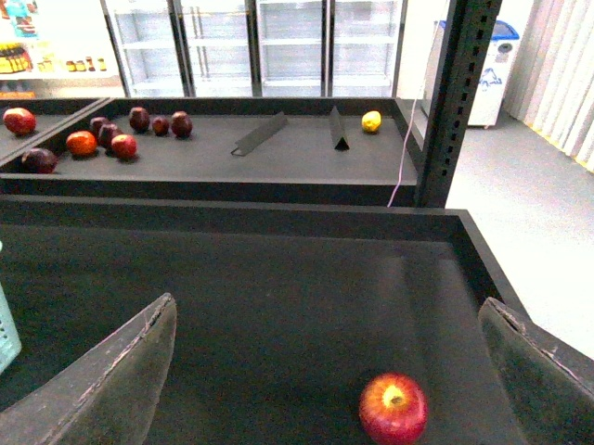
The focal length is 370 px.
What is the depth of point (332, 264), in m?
0.733
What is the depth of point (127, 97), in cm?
153.2
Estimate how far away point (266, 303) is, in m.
0.647
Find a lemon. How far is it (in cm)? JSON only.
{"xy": [372, 120], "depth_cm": 132.2}
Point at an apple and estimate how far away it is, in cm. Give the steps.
Position in the image: (393, 402)
Opposite edges: (359, 408), (427, 408)
Apparent size = 427 - 359 = 68 px
True size: about 7.7 cm
Depth = focal length * true size / apparent size = 370 * 7.7 / 68 = 41.9 cm
